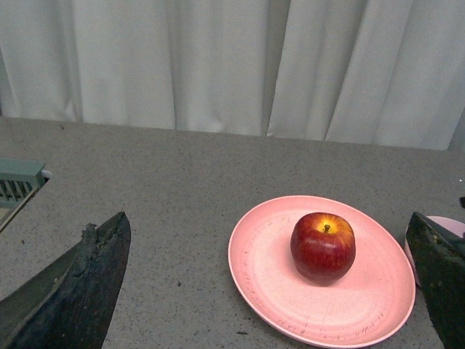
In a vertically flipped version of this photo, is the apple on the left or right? Right.
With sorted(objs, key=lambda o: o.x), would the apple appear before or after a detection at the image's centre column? After.
